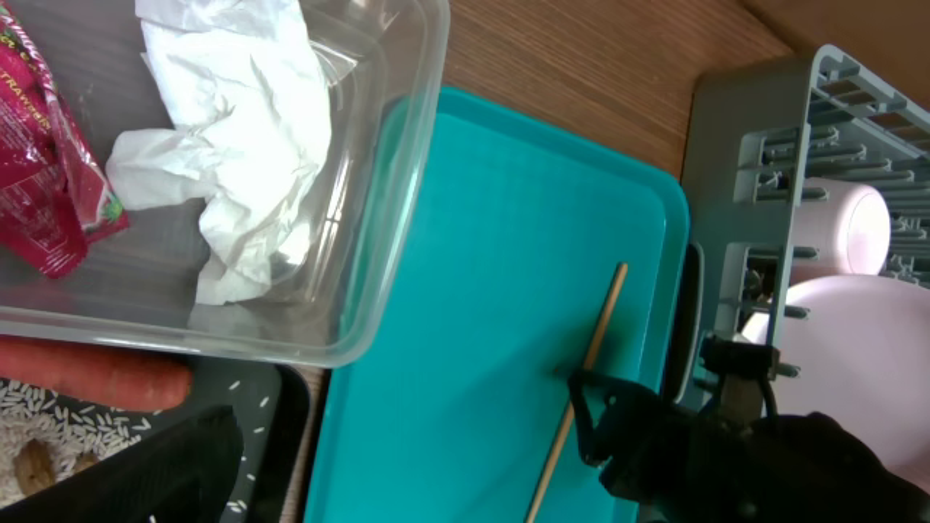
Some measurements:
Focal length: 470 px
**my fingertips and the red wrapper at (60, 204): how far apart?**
22.9 cm.

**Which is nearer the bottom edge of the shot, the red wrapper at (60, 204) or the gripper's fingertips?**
The gripper's fingertips.

